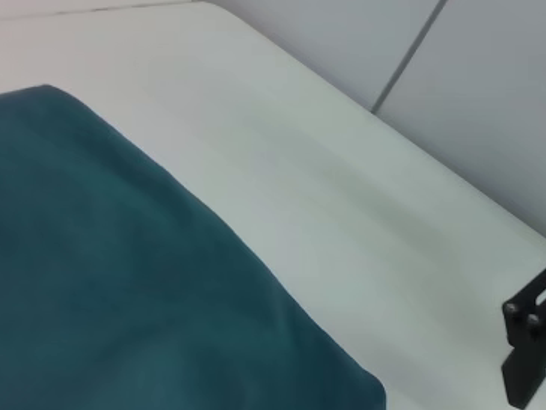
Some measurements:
Please compute the straight-line distance between point <440, 307> and point <352, 38>.
1: 519 millimeters
2: 875 millimeters
3: 308 millimeters
3
Not the pixel distance, the real one: how far is point <347, 308> from point <403, 301>?
1: 95 millimeters
2: 53 millimeters
3: 172 millimeters
2
which is nearer, point <440, 307> or point <391, 96>
1: point <391, 96>
2: point <440, 307>
2
how far behind point <347, 308>, depth-wise, is point <352, 38>?
1: 283 millimeters
2: 179 millimeters
3: 448 millimeters
1
Distance from camera to point <403, 301>: does it exceed 300 millimeters?
1: No
2: Yes
2
Which sits closer to the camera, point <319, 180> or point <311, 5>, in this frame?
1: point <311, 5>
2: point <319, 180>
2
Point <311, 5> from point <391, 96>, distance?
1: 51 millimeters
2: 103 millimeters
2
